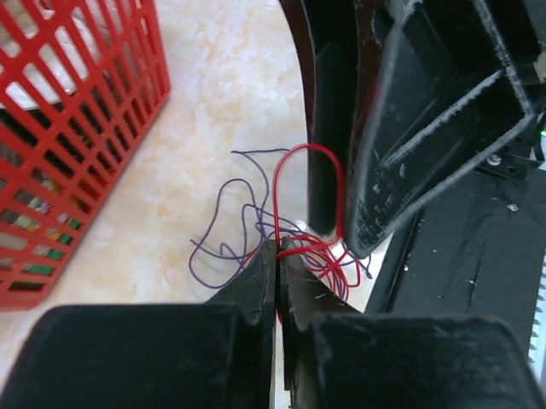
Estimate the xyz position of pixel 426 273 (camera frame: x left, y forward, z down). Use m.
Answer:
(-0.135, 0.300, 0.062)

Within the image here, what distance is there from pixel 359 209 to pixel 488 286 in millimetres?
250

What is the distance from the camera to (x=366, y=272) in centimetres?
30.3

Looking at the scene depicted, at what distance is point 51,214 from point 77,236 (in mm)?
48

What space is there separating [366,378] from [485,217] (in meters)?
0.35

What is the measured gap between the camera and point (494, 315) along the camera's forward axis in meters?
0.28

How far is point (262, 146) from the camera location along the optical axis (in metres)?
0.35

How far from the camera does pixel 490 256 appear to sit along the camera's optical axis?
30.4 centimetres

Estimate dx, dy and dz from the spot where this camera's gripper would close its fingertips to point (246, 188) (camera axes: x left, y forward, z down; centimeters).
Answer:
(3.2, 18.2, -3.5)

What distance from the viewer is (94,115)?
9.76 inches

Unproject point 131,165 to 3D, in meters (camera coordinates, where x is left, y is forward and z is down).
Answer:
(0.148, 0.338, -0.040)

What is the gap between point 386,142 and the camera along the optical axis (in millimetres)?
112

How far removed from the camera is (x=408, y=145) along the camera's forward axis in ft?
0.38

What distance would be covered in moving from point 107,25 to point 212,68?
16.7cm

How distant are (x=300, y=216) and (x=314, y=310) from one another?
0.813ft

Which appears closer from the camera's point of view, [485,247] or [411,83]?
[411,83]

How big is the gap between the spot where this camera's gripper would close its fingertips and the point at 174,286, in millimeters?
180

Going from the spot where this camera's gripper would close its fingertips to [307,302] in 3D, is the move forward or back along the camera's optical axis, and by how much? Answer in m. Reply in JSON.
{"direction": "back", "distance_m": 0.070}

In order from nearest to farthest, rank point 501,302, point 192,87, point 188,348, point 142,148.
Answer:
point 188,348 → point 501,302 → point 142,148 → point 192,87

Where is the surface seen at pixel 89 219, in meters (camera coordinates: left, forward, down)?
(0.169, 0.297, 0.013)

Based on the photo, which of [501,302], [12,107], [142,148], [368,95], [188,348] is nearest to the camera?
[188,348]

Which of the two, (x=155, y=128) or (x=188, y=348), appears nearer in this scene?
(x=188, y=348)

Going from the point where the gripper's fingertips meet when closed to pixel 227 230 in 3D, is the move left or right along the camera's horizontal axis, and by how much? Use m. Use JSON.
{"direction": "left", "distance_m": 0.048}

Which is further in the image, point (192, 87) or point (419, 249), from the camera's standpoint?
point (192, 87)

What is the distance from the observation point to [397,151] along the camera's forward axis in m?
0.12

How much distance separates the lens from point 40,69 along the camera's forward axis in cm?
18.8

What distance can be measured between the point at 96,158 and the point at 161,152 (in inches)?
2.57
